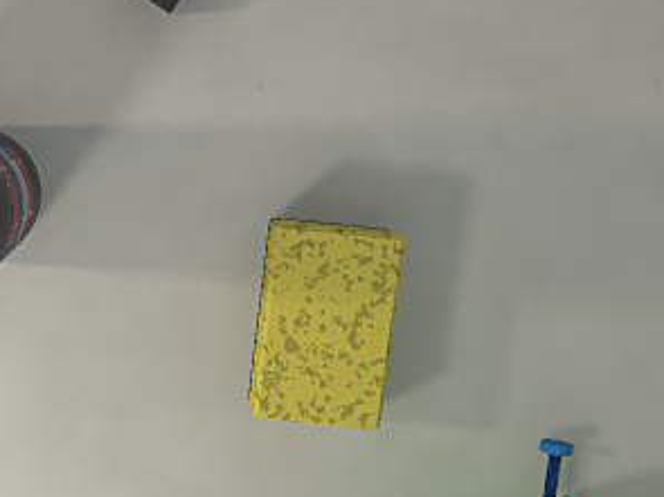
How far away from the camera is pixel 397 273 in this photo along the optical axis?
563 mm

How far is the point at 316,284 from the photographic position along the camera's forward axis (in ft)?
1.833

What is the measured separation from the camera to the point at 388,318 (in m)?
0.564

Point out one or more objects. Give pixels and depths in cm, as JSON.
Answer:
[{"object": "sponge", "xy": [325, 322], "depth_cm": 56.1}]

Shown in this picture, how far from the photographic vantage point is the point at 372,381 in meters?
0.566

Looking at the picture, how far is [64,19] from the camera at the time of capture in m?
0.565

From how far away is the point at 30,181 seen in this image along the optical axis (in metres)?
0.531

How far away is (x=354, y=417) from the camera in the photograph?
1.861 feet
